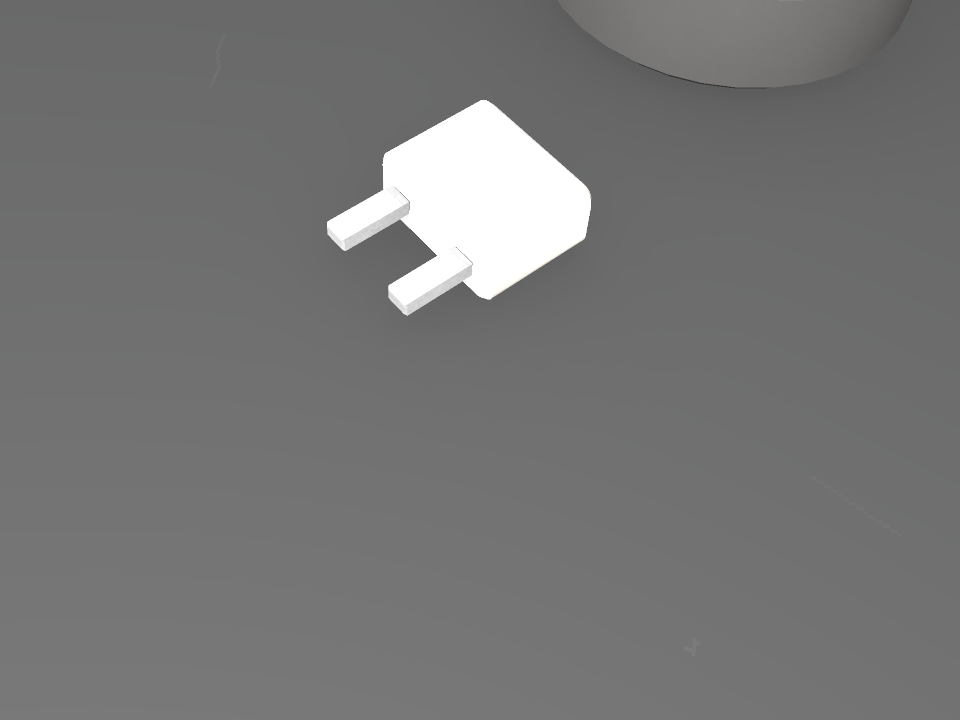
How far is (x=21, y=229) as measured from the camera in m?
0.273

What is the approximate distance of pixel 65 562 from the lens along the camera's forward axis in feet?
0.749

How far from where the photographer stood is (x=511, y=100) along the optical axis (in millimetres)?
302

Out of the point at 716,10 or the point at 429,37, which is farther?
the point at 429,37

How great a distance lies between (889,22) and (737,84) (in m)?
0.042

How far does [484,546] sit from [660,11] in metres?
0.139

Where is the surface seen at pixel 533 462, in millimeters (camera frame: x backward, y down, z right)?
(-245, 21, 11)

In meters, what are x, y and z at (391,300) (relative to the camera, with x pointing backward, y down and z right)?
(-0.256, -0.013, -0.019)

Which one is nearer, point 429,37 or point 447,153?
point 447,153

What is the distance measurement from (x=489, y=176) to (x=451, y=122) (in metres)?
0.018

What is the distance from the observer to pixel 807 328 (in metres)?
0.267

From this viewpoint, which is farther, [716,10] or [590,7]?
[590,7]

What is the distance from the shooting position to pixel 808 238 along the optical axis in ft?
0.923

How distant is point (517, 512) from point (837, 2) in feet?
0.474

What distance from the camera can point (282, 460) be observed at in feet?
0.795

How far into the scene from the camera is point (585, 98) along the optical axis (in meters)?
0.304

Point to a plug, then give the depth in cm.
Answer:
[472, 206], 25.8 cm

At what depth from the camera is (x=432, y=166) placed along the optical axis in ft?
0.867
